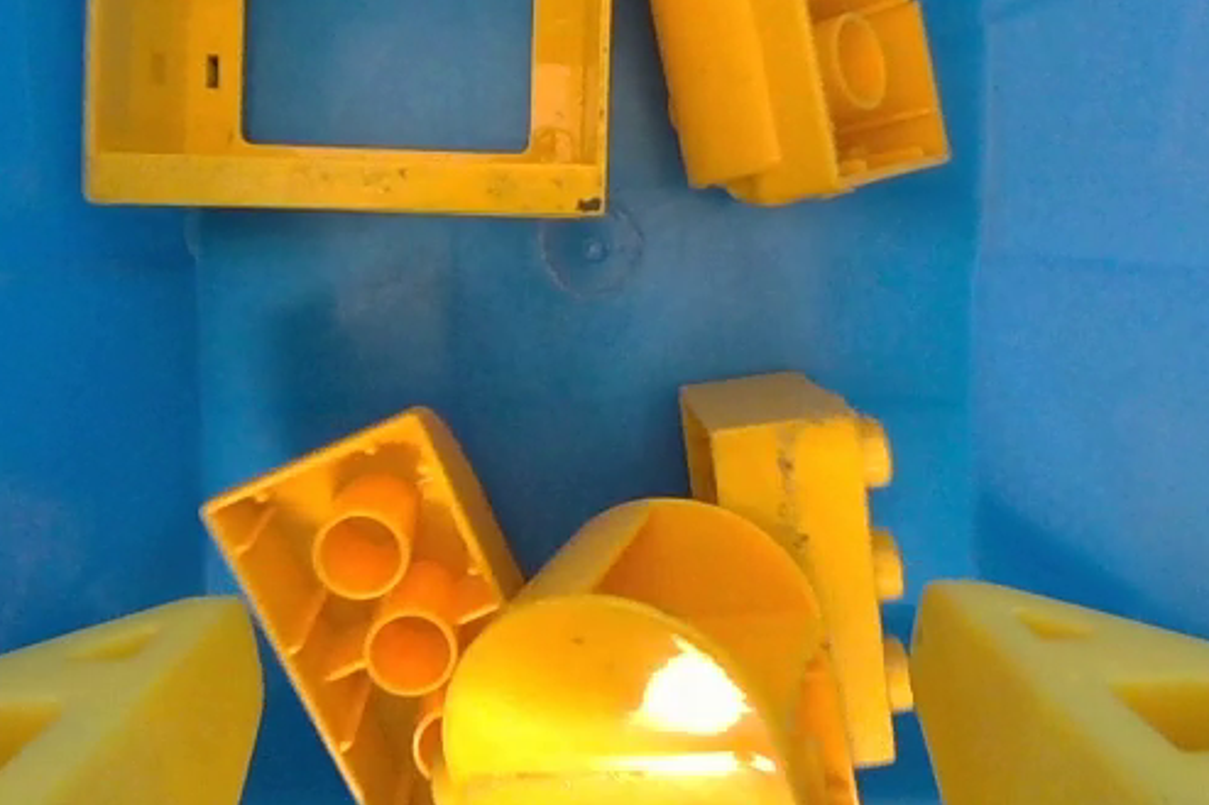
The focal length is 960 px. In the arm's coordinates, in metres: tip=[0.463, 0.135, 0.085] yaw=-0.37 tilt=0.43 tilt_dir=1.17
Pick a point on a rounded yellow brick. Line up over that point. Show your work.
Rounded yellow brick: at (644, 688)
Going straight down, the gripper lands at: (583, 613)
Gap right in the image ≈ 0.006 m
Gap up in the image ≈ -0.007 m
Image right, in the arm's axes = (cos(yaw), sin(yaw)) = (cos(-0.37), sin(-0.37)) = (0.932, -0.362)
Image up, in the arm's axes = (-sin(yaw), cos(yaw)) = (0.362, 0.932)
Move = gap right * image right + gap up * image up = 0.006 * (0.932, -0.362) + (-0.007) * (0.362, 0.932) = (0.003, -0.009) m
New position = tip + move = (0.463, 0.135) + (0.003, -0.009) = (0.466, 0.126) m
Distance to move = sqrt(0.003^2 + (-0.009)^2) = 0.009 m
Lined up already (within 0.02 m)? 0.009 < 0.02, so yes
